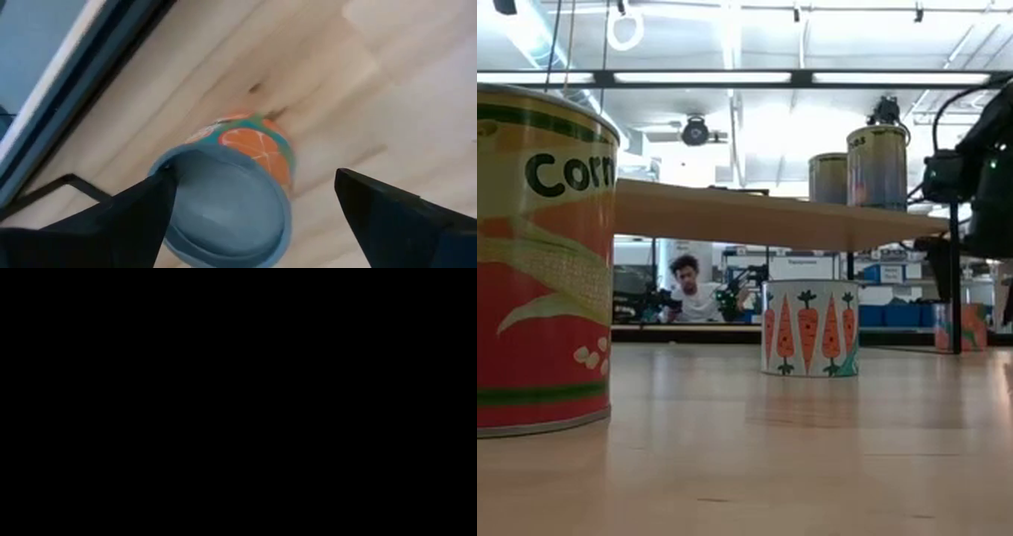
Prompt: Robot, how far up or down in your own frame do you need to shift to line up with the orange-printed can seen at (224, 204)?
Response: down by 1.4 centimetres

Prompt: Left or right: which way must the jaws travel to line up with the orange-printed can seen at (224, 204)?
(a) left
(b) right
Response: a

